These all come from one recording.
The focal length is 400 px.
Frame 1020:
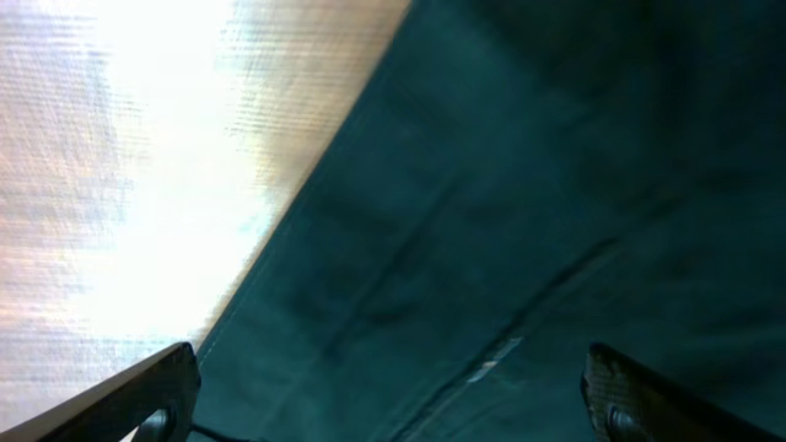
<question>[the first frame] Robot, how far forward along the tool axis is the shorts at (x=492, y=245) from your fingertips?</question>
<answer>Counting only the direction the gripper points, the shorts at (x=492, y=245) are ahead of the jaw tips by 4.8 centimeters.</answer>
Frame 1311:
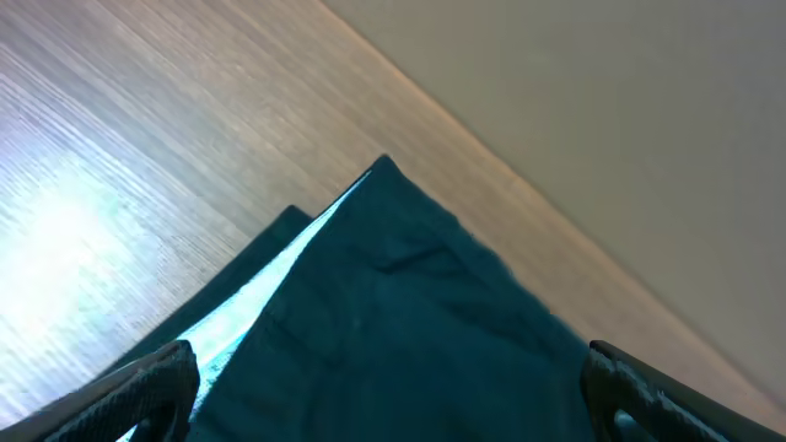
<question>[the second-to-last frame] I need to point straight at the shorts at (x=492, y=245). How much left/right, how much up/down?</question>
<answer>The in-plane displacement between the gripper axis and the shorts at (x=492, y=245) amounts to 3.5 centimeters to the right and 0.5 centimeters up.</answer>
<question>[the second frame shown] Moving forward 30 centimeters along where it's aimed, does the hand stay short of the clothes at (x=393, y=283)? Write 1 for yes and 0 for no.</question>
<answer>0</answer>
